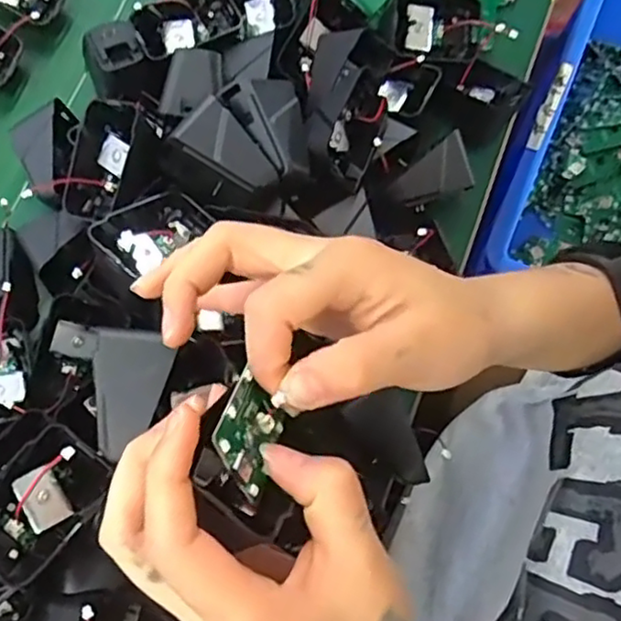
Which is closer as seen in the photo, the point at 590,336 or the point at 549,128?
the point at 590,336

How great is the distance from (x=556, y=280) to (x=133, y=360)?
0.672 ft

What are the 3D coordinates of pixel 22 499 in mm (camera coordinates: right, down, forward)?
(-137, 90, 296)

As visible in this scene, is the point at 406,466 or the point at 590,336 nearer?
the point at 590,336

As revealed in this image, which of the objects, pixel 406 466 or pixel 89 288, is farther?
pixel 406 466

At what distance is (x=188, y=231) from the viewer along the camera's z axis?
378mm

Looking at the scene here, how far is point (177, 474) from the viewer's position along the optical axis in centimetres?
19.6

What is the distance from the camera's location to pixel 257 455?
9.21 inches

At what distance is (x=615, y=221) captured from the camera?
2.470 ft

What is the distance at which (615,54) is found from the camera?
810mm

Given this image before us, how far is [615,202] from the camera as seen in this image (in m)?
0.75

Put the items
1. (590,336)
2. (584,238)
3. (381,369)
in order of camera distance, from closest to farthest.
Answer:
(381,369), (590,336), (584,238)

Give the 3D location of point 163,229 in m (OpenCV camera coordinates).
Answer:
(-0.084, -0.045, 0.368)

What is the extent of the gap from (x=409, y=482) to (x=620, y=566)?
14.6cm

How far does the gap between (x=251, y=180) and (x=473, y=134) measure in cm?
18.7

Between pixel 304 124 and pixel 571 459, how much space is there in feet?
0.79

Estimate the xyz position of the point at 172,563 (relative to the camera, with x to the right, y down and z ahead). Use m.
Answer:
(-0.042, 0.077, 0.193)

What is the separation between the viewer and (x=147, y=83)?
0.44 meters

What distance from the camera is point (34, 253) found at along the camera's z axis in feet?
1.26

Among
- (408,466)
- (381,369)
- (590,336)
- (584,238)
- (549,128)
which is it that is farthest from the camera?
(584,238)

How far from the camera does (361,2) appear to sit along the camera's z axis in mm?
490

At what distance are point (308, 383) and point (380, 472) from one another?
18.1 cm

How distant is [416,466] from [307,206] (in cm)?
17.4
